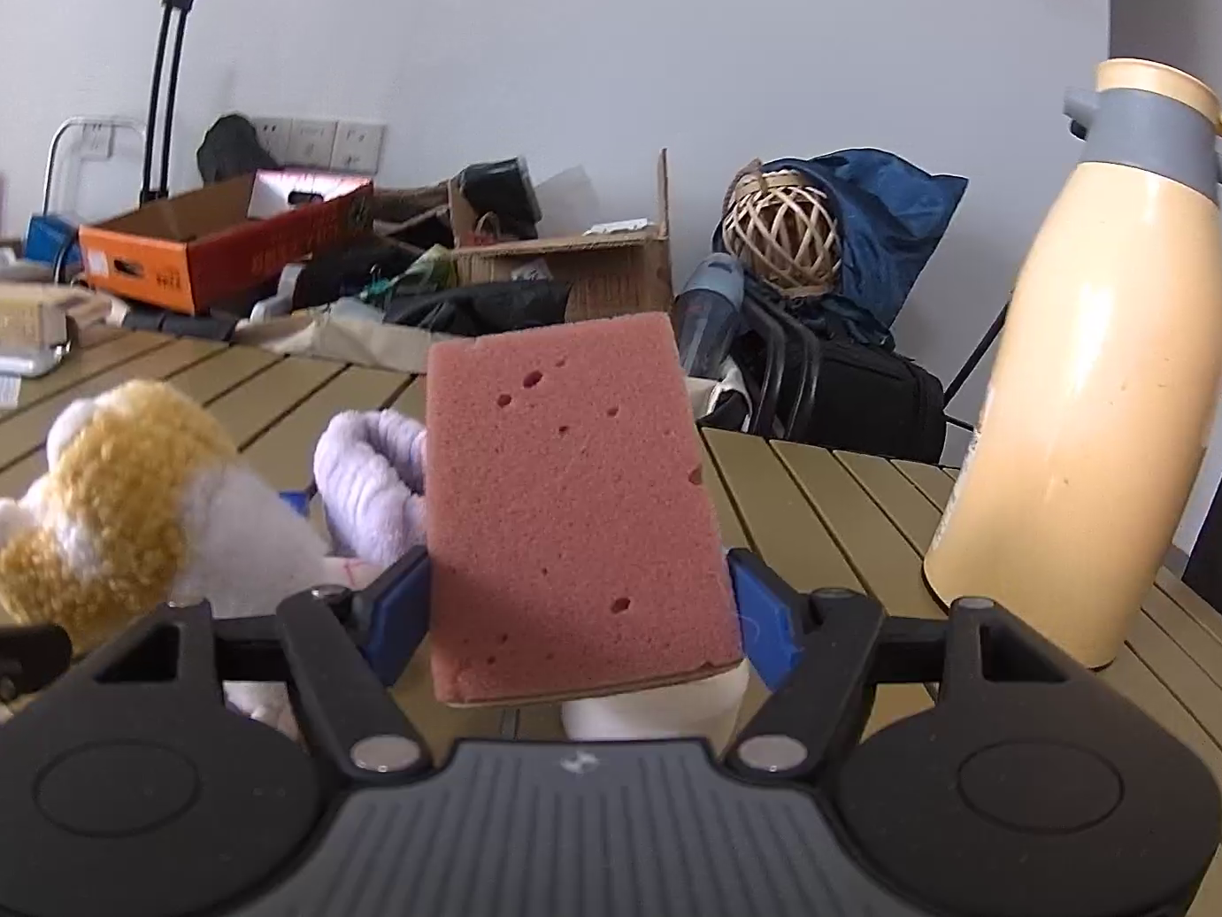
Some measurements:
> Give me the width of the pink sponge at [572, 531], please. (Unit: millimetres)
61 millimetres.
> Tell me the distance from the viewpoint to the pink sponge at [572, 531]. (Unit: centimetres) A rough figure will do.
14 centimetres.
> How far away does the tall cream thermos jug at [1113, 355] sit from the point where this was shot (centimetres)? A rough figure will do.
23 centimetres.
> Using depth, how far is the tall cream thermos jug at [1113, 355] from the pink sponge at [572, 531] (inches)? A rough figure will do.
10 inches.
